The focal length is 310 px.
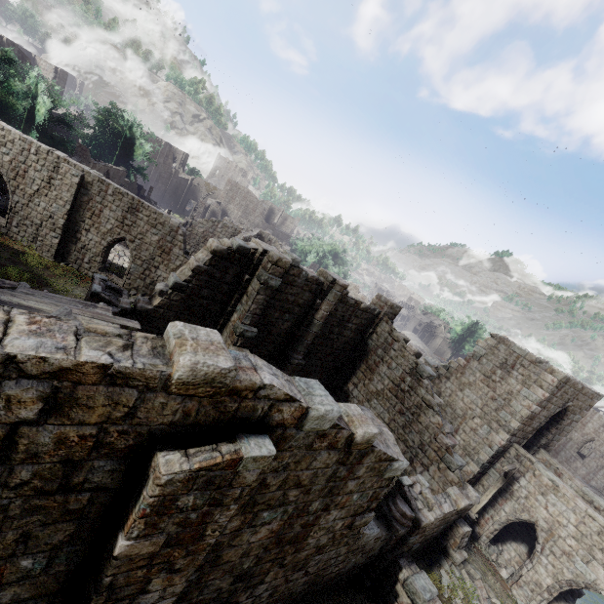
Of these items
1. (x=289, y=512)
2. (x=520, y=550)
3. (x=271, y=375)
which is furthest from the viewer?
(x=520, y=550)

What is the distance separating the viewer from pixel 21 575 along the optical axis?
134 inches

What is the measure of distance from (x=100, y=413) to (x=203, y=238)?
2953cm

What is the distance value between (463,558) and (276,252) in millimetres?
15233

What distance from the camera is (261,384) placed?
370 centimetres

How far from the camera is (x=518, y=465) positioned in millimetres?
15720

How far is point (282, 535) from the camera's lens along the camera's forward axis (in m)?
6.12

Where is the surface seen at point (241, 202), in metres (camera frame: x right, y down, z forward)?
(-15.13, -24.81, 78.24)

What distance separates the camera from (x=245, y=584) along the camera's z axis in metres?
6.48

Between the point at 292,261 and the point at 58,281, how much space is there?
1497cm

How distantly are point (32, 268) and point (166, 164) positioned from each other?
58840 mm

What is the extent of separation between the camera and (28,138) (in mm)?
19479

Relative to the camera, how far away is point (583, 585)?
1347 cm

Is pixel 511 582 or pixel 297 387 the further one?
pixel 511 582

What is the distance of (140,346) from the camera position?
3.11m

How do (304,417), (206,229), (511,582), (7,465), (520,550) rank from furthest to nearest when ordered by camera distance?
(206,229) → (520,550) → (511,582) → (304,417) → (7,465)

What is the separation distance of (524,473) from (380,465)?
15.0m

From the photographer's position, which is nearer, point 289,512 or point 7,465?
point 7,465

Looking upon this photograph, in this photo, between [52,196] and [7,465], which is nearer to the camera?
[7,465]

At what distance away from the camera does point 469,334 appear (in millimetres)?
78988

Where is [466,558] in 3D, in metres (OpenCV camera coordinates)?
(7.68, 11.96, 14.47)

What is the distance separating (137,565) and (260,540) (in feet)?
9.05

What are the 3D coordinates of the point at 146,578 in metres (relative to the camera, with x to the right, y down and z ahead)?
(-1.96, 3.49, 3.87)
